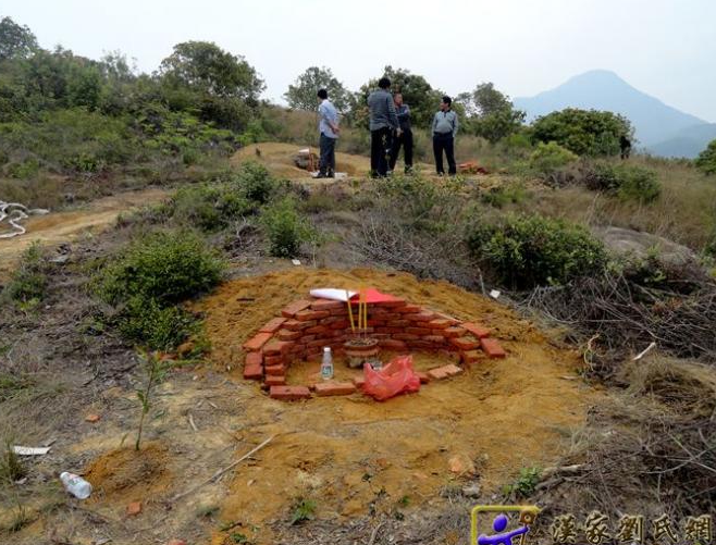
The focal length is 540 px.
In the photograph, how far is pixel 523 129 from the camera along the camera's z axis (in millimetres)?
17184

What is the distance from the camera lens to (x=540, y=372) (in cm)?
401

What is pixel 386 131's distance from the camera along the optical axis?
813cm

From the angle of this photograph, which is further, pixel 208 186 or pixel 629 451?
pixel 208 186

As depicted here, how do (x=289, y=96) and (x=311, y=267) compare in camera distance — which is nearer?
(x=311, y=267)

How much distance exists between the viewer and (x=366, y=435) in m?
3.06

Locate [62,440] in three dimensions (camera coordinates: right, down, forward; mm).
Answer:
(-1651, 939, 3075)

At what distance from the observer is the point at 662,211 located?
8.49 meters

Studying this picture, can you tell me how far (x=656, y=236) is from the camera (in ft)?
23.2

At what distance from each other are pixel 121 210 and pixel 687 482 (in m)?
7.80

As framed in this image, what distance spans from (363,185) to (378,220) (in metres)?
1.38

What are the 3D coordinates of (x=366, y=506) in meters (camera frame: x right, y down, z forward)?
(0.04, 1.09, 2.50)

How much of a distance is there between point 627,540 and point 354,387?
6.49 ft

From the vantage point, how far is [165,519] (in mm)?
2443

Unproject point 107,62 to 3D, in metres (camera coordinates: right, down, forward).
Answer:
(-8.45, -7.08, 18.89)

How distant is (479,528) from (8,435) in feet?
8.11

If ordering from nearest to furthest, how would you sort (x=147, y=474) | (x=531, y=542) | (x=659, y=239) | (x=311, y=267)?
1. (x=531, y=542)
2. (x=147, y=474)
3. (x=311, y=267)
4. (x=659, y=239)

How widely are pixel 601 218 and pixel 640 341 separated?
4325mm

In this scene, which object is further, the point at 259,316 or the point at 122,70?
the point at 122,70

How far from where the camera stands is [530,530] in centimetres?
232

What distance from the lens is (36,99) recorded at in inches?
525

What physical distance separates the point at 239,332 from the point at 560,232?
3470 mm

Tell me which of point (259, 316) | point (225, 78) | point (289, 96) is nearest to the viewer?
point (259, 316)
